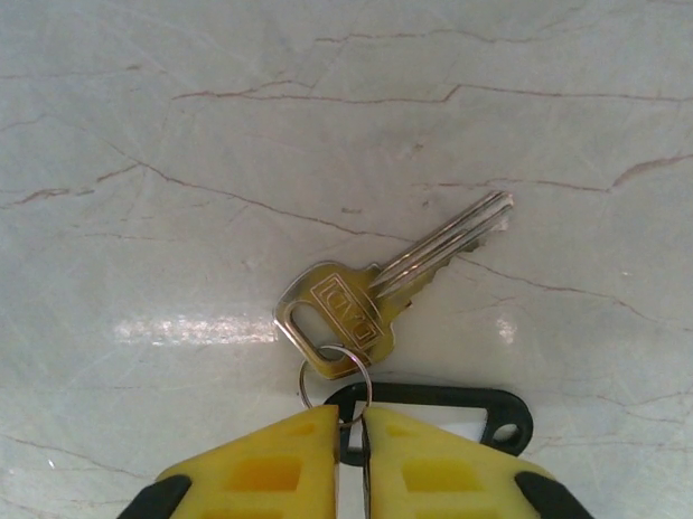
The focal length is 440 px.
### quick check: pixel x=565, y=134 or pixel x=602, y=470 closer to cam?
pixel x=565, y=134

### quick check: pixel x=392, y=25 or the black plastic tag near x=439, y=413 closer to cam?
pixel x=392, y=25

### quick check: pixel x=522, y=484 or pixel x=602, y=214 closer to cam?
pixel x=522, y=484

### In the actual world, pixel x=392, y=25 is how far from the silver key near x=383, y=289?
roughly 0.048 meters

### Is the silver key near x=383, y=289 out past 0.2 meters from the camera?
no

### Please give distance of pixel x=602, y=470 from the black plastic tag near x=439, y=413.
roughly 0.042 meters

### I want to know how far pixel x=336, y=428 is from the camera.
roughly 0.084 meters

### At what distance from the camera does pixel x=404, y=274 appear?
roughly 0.089 meters

